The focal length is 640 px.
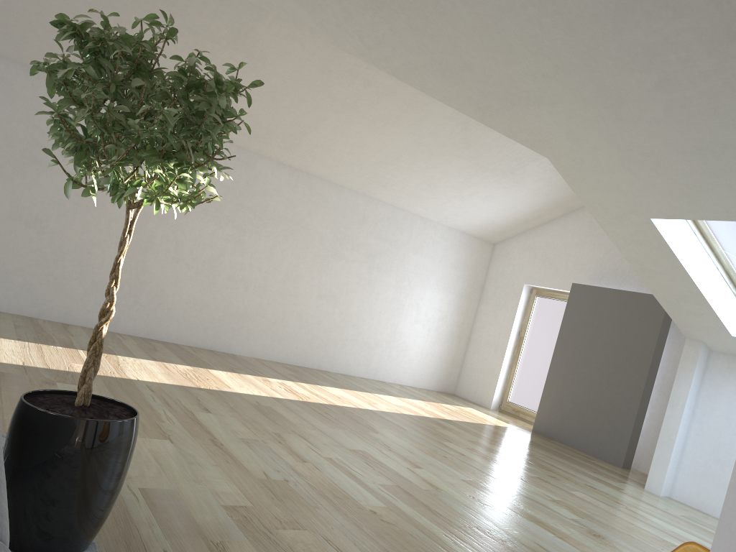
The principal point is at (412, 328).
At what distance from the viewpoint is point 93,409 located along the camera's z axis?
8.00ft

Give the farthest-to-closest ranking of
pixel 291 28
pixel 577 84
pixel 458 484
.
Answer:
pixel 291 28
pixel 458 484
pixel 577 84

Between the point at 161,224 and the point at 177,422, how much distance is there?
171 inches

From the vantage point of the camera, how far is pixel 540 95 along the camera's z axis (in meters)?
4.70

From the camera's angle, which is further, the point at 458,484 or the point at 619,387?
the point at 619,387

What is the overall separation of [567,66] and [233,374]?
4.93m

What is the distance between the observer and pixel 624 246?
19.6 feet

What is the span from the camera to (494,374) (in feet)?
35.1

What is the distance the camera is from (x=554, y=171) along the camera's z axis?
8.87 metres

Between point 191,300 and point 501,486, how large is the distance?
5.19 metres

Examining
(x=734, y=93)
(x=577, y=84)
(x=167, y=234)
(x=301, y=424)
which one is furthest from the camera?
(x=167, y=234)

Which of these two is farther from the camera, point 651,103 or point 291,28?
point 291,28

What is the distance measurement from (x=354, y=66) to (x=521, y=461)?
181 inches

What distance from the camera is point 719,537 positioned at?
97 cm

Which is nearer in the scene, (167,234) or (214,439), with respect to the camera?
(214,439)

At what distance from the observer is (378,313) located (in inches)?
403

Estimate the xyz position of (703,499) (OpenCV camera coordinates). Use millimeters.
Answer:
(3025, 1777, 6629)

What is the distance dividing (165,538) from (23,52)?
21.4 feet

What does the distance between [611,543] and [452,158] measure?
5.70m

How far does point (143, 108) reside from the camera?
2.09 m

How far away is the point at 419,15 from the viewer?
4677 mm

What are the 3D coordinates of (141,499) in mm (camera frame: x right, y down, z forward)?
(-1312, 830, 3098)

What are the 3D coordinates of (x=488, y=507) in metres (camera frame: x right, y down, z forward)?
(0.55, 1.29, 4.60)
